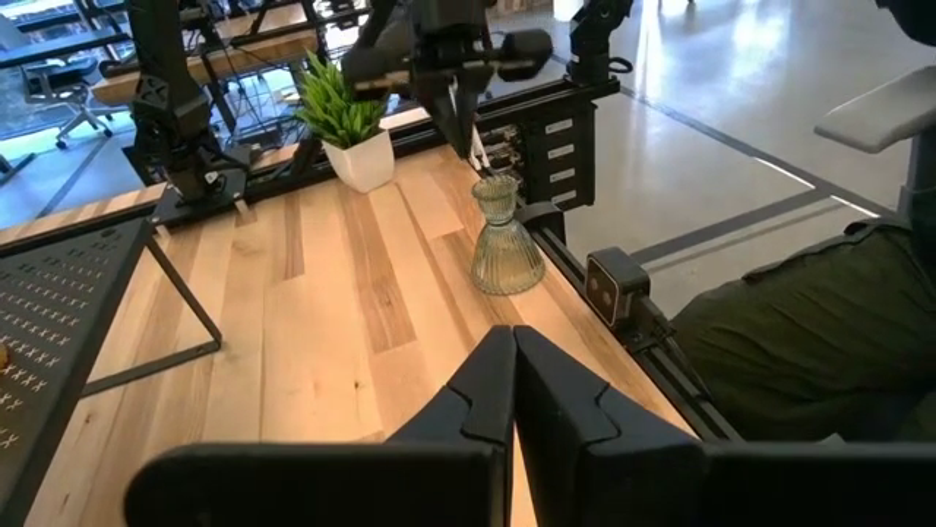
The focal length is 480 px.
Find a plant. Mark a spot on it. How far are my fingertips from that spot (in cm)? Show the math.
Where the fingertips would meet: at (515, 351), depth ≈ 11.0 cm
Plant: at (342, 119), depth ≈ 62.7 cm
Forward = object depth − fingertip depth = 62.7 − 11.0 = 51.7 cm
Right of the fingertips ≈ -18.0 cm
Down from the fingertips ≈ -21.7 cm
Straight-line distance = √(forward² + right² + down²) = √(51.7² + (-18.0)² + (-21.7)²) = 58.9 cm
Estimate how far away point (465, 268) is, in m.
0.51
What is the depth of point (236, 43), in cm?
214.8
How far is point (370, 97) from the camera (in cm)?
44.0
